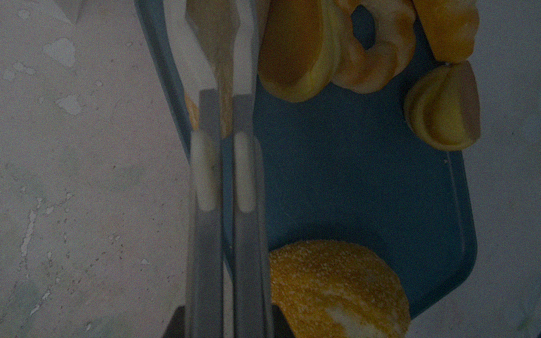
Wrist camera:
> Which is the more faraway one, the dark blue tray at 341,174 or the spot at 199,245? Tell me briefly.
The dark blue tray at 341,174 is farther.
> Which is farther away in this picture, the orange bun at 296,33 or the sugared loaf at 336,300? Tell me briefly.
That would be the sugared loaf.
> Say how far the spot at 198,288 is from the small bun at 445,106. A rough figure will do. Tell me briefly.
Roughly 25cm in a straight line.
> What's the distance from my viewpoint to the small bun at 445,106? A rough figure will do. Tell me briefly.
It's 26cm away.
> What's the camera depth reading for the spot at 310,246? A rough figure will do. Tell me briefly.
Looks like 26cm.
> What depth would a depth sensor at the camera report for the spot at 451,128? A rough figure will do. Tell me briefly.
Maybe 26cm.
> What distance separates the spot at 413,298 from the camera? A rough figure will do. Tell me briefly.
It's about 36cm away.
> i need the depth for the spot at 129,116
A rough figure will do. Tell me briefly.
About 21cm.
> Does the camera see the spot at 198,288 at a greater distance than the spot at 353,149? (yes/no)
No.
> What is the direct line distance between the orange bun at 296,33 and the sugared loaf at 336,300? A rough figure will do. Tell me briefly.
I get 19cm.
